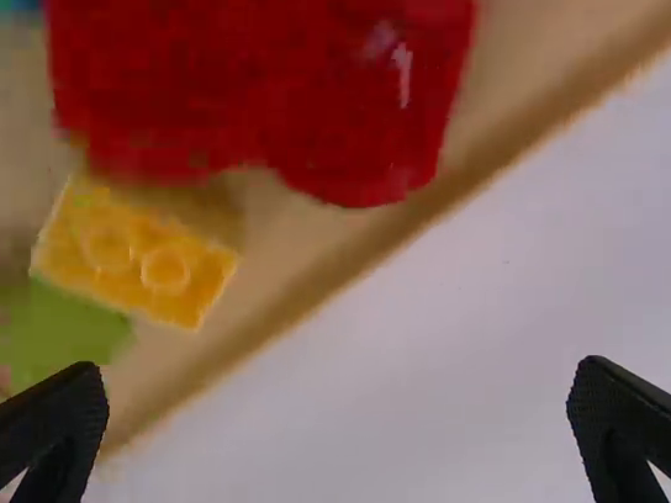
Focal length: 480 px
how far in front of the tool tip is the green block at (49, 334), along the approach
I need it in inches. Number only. 1.5
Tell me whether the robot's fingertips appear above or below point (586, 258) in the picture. below
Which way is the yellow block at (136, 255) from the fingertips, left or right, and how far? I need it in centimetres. 5.6 left
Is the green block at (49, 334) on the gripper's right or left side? left
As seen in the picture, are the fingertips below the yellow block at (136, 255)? yes
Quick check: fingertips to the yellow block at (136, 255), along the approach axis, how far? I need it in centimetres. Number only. 4.4
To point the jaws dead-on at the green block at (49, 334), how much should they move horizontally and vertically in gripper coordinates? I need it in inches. 3.3 left; 0.8 down
